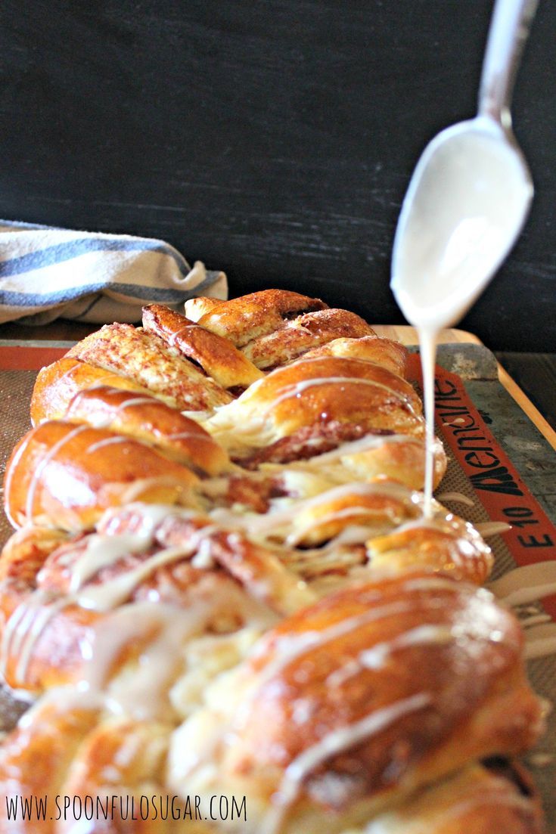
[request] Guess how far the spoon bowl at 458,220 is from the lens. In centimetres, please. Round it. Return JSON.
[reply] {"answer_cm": 35}
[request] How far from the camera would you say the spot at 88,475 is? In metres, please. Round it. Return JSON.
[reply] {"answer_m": 0.35}
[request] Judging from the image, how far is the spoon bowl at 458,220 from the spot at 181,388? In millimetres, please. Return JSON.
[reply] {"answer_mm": 120}
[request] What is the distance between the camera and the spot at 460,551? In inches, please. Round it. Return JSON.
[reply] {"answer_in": 14}
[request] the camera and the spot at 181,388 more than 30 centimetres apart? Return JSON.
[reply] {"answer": true}
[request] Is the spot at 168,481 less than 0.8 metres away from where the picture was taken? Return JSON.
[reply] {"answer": true}
